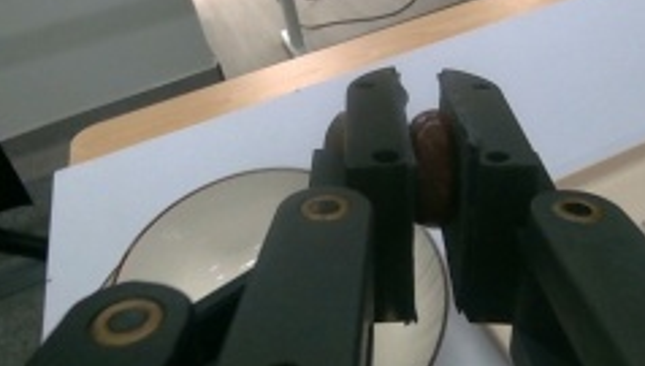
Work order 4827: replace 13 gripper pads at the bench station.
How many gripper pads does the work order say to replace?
The work order says to replace 13 gripper pads.
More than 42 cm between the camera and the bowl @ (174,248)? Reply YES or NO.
NO
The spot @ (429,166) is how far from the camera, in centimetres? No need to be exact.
10 cm
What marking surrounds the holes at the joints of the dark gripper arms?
Brass-coloured rings
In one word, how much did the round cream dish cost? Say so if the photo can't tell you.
Unknown
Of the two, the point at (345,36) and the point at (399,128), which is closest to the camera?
The point at (399,128)
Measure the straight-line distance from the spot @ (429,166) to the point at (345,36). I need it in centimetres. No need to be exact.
207 cm
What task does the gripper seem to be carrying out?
Picking up or placing a brown object
